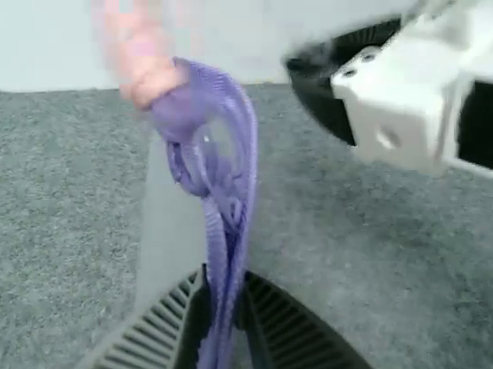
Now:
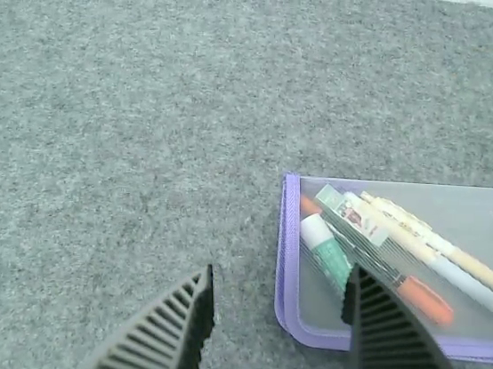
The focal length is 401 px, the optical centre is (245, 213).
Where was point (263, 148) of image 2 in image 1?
[109, 240]
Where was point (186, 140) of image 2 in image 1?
[27, 252]
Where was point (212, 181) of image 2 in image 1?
[61, 285]
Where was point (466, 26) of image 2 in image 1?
[265, 100]
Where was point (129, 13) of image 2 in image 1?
out of view
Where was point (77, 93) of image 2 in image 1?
out of view
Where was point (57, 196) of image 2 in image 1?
out of view
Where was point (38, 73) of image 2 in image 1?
out of view
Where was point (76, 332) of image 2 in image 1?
out of view
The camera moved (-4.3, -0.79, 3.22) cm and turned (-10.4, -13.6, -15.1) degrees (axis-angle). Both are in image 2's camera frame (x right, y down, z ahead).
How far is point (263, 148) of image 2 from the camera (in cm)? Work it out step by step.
Same point in image 1: (109, 240)
Lens distortion: small
Corrected for the turn = (109, 240) rotated by (10.4, 13.6, 15.1) degrees = (214, 145)
Shift in x = 214 − 263 = -49 px
Pixels from centre = 214 − 245 = -31 px
Depth = (focal length × move right − pixels from centre × move ahead) ÷ shift = (401 × (-4.3) − (-31) × 3.22) ÷ (-49) = (-1724.3 − (-99.82)) ÷ (-49) = -1624.48 ÷ (-49) = 33.2 cm
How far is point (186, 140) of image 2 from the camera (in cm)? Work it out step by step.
Same point in image 1: (27, 252)
Lens distortion: small
Corrected for the turn = (27, 252) rotated by (10.4, 13.6, 15.1) degrees = (143, 138)
Shift in x = 143 − 186 = -43 px
Pixels from centre = 143 − 245 = -102 px
Depth = (focal length × move right − pixels from centre × move ahead) ÷ shift = (401 × (-4.3) − (-102) × 3.22) ÷ (-43) = (-1724.3 − (-328.44)) ÷ (-43) = -1395.86 ÷ (-43) = 32.5 cm
